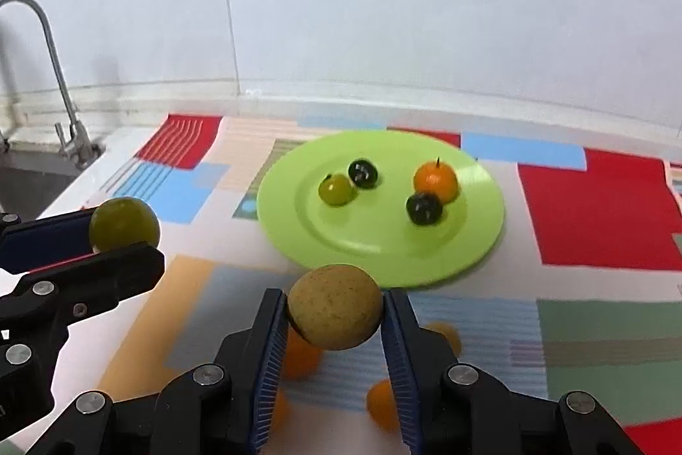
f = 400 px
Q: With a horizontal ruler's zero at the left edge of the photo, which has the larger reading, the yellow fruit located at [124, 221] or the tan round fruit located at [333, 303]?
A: the tan round fruit
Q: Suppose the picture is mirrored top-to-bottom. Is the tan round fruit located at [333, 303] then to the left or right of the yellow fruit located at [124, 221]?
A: right
